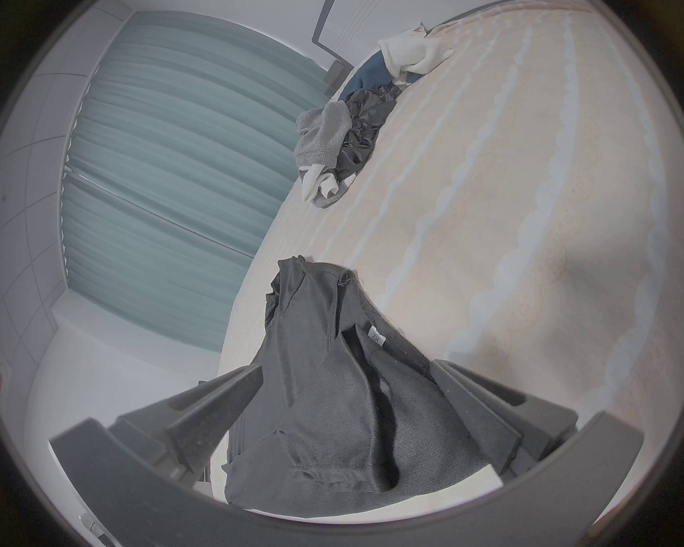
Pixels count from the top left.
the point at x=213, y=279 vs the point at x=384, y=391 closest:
the point at x=384, y=391
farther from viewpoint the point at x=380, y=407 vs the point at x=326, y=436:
the point at x=326, y=436
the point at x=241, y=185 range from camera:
128.7 centimetres
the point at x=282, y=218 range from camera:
85.5 centimetres
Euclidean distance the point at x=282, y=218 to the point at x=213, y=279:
131.7 centimetres
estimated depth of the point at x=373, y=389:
12.2 centimetres
